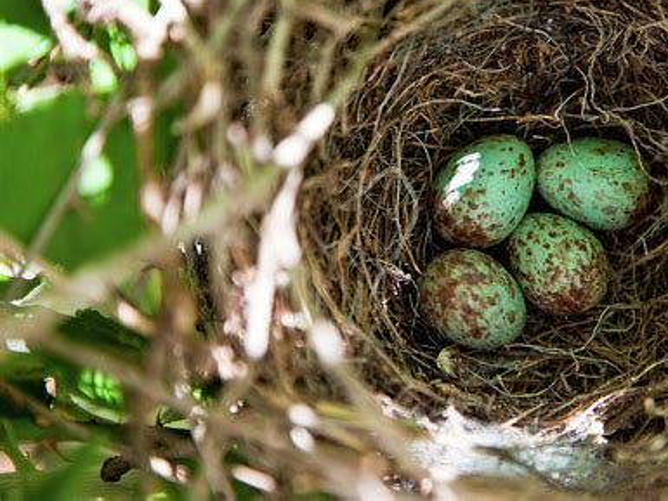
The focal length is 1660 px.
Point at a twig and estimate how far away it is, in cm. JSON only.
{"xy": [281, 229], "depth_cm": 31.4}
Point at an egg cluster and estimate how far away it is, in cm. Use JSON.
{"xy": [524, 236], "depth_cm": 40.3}
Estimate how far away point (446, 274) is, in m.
0.392
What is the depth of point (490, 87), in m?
0.403
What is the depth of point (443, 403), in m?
0.378
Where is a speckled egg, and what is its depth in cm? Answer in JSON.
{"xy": [594, 182], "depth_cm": 39.9}
